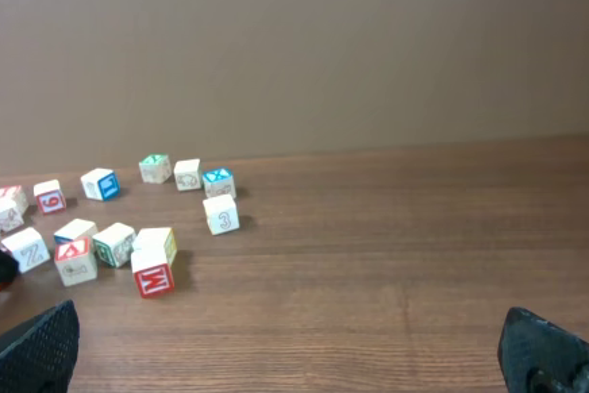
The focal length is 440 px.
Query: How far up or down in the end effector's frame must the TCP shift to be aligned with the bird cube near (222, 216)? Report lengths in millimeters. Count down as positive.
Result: 166
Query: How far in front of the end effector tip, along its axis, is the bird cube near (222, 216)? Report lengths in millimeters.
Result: 325
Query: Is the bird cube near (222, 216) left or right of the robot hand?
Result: left
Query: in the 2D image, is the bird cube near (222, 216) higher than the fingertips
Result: yes
